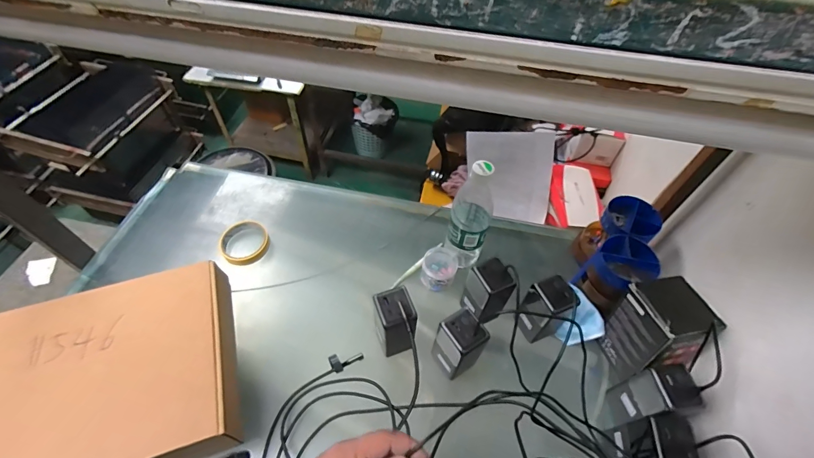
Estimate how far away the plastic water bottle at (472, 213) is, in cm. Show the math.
Opposite edges: (481, 159), (461, 268)
Real size ≈ 18.3 cm
Size in the image = √((481 - 461)² + (268 - 159)²) = 111 px
Focal length ≈ 370 px
Distance = focal length · real size / size in the image = 370 · 18.3 / 111 = 61.0 cm
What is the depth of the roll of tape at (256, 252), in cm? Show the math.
Opposite edges: (218, 243), (269, 243)
Real size ≈ 9.4 cm
Size in the image = 269 - 218 = 51 px
Distance = focal length · real size / size in the image = 370 · 9.4 / 51 = 68.2 cm
